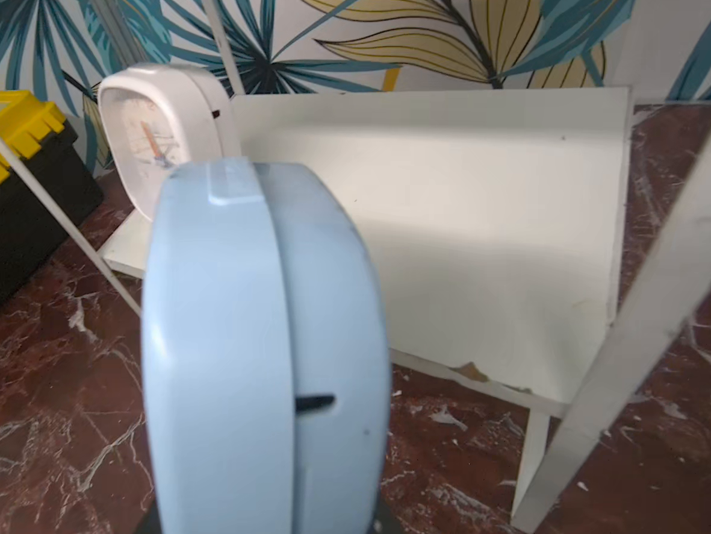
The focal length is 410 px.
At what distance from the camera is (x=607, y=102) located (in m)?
0.270

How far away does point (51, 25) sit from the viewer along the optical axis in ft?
1.998

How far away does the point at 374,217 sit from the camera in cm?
24.0

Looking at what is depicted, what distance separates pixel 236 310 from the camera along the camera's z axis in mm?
59

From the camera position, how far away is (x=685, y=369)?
340 mm

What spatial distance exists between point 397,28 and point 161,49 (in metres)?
0.459

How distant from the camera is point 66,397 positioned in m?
0.378

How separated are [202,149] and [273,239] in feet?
0.510

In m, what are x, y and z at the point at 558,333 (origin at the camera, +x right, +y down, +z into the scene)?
(0.077, 0.025, 0.182)

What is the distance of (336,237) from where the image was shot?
72 millimetres

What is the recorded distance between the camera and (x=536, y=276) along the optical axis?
0.201 m

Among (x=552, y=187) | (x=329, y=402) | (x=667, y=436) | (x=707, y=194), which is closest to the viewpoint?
(x=329, y=402)

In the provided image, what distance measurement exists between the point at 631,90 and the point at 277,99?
0.239 meters

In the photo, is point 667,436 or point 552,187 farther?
point 667,436

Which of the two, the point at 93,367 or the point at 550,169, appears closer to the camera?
the point at 550,169

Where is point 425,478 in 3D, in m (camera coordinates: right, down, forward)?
(0.046, 0.141, 0.306)

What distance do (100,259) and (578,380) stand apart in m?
0.275

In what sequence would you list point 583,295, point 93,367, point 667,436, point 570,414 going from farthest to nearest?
point 93,367, point 667,436, point 583,295, point 570,414

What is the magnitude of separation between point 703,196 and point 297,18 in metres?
0.639

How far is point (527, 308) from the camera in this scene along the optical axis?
0.192m

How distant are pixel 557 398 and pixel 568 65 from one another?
50.7 centimetres

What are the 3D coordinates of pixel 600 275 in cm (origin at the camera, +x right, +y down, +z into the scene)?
(9.8, 0.4, 19.7)

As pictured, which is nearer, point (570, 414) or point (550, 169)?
point (570, 414)
